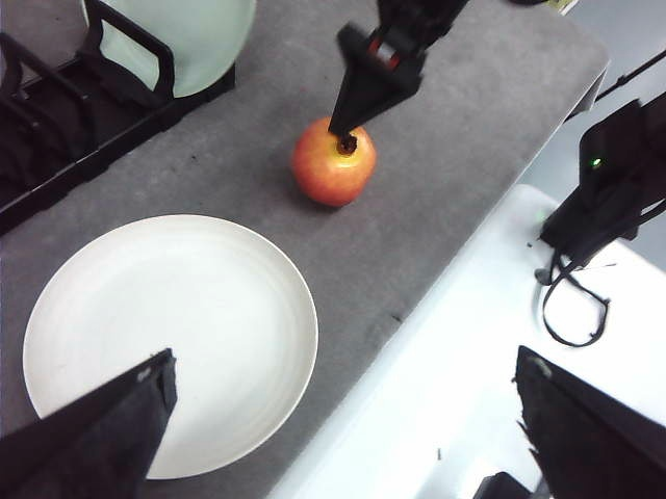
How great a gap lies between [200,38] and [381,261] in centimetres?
27.6

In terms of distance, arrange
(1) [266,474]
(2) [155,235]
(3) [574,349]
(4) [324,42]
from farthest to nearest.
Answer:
(4) [324,42]
(3) [574,349]
(2) [155,235]
(1) [266,474]

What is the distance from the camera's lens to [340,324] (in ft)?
1.328

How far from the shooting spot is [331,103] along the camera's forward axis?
543mm

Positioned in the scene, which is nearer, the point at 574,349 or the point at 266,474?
the point at 266,474

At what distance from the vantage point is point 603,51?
730mm

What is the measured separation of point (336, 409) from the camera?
36.8 cm

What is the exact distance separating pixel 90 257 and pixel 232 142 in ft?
0.599

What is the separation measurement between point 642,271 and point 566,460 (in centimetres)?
49.4

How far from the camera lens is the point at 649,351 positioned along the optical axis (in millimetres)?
458

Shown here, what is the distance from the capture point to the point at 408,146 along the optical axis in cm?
53.4

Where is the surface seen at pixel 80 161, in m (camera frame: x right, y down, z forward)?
(-0.228, -0.075, 0.407)

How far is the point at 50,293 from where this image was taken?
345 mm

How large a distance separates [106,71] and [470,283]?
1.359 ft

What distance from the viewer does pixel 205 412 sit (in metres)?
0.342

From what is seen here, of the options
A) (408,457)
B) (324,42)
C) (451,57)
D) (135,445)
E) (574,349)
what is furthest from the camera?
(451,57)

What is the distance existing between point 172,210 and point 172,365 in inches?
13.38

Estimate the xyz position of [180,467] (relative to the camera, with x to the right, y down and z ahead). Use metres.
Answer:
(-0.109, 0.144, 0.312)

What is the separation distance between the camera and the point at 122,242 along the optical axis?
1.245 ft

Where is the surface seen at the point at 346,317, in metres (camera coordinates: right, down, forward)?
(0.000, 0.060, 0.409)

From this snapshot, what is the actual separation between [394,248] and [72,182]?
0.962 ft

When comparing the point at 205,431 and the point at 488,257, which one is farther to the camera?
the point at 488,257

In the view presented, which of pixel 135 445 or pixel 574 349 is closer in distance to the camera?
pixel 135 445
